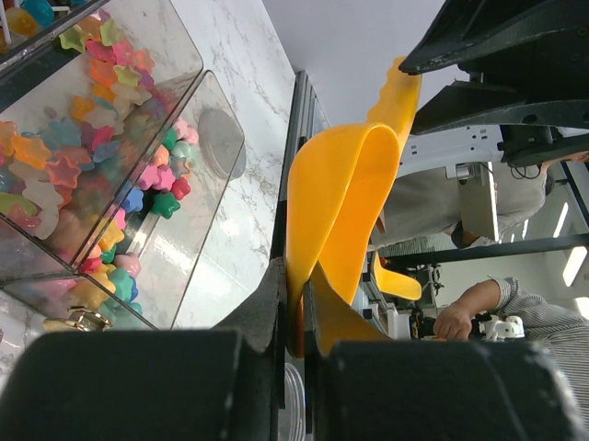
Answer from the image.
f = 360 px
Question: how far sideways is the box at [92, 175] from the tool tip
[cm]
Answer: left by 13.6

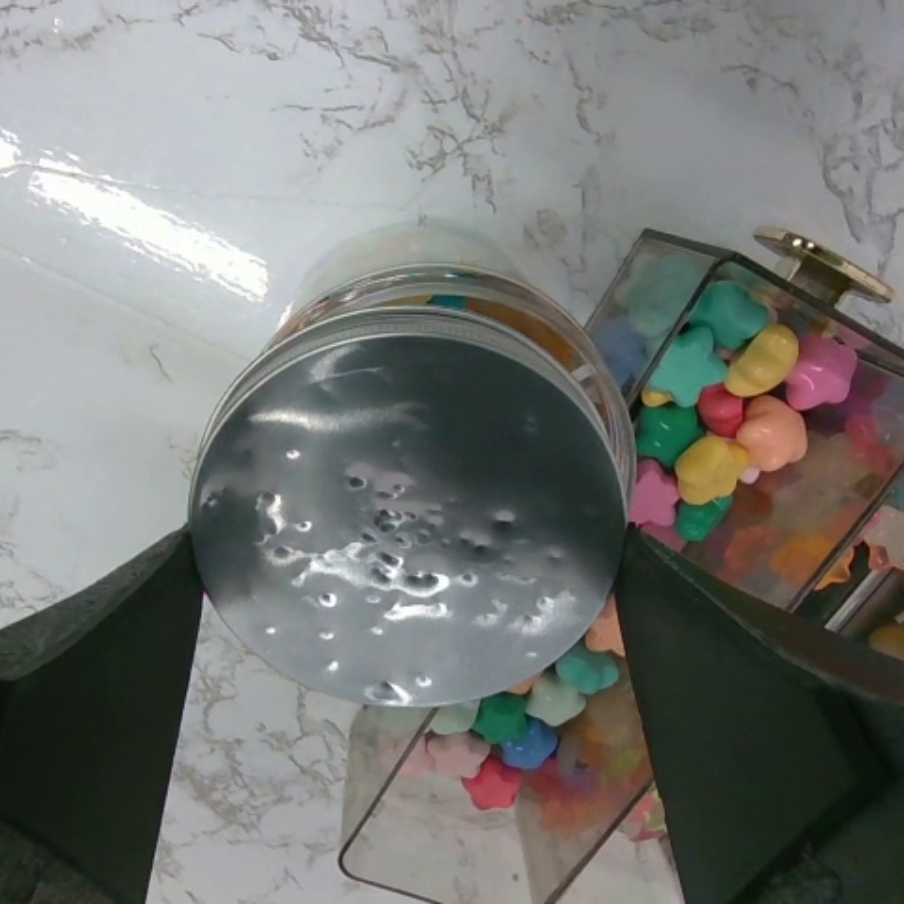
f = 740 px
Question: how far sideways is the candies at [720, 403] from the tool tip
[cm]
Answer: right by 9.5

